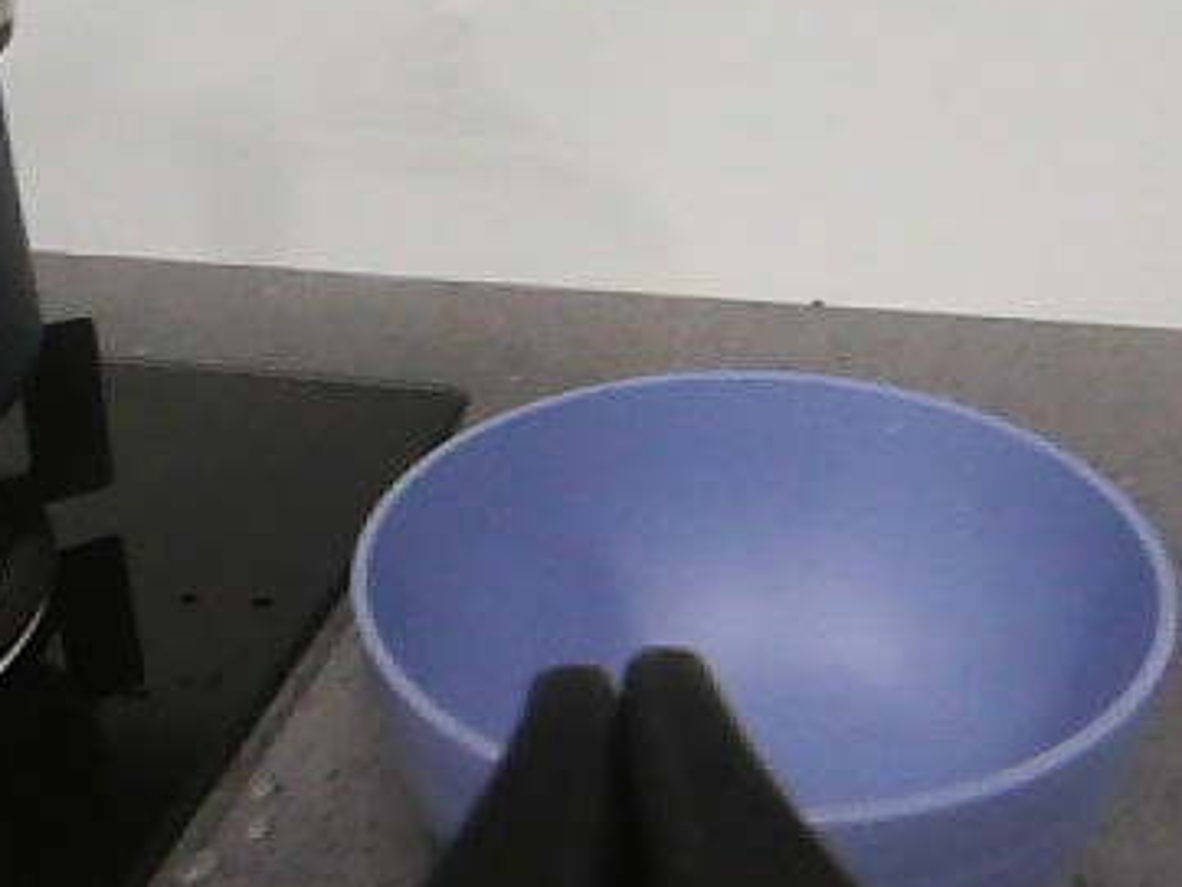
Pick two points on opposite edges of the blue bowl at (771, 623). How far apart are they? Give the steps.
Physical size ≈ 14.2 cm
Edge pixels: (362, 540), (1139, 725)
Size in pixels = √((1139 − 362)² + (725 − 540)²) = 799 px
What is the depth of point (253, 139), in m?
0.625
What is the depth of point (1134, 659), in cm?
27.5
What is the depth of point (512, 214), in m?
0.620
